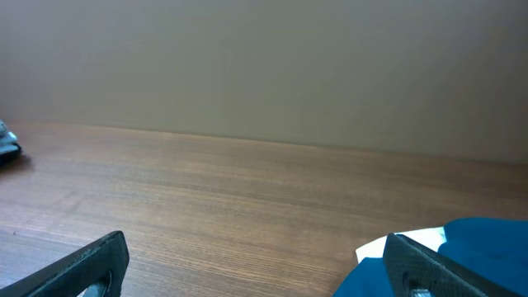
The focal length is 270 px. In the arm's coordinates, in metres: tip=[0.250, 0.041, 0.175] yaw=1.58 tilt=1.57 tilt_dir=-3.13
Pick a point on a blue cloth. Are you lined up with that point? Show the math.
Blue cloth: pixel (487, 243)
Spot straight below the gripper: below the picture
Offset right in the picture ~ 0.272 m
Offset up in the picture ~ 0.172 m
Picture right, in the arm's axes = (cos(yaw), sin(yaw)) = (cos(1.58), sin(1.58)) = (-0.009, 1.000)
Picture up, in the arm's axes = (-sin(yaw), cos(yaw)) = (-1.000, -0.009)
Move = offset right * picture right + offset up * picture up = 0.272 * (-0.009, 1.000) + 0.172 * (-1.000, -0.009) = (-0.174, 0.270) m
Goal = tip + move = (0.250, 0.041) + (-0.174, 0.270) = (0.076, 0.311) m
Length of the move = sqrt((-0.174)**2 + 0.270**2) = 0.321 m
Lined up (within 0.02 m)? 0.321 >= 0.02, so no
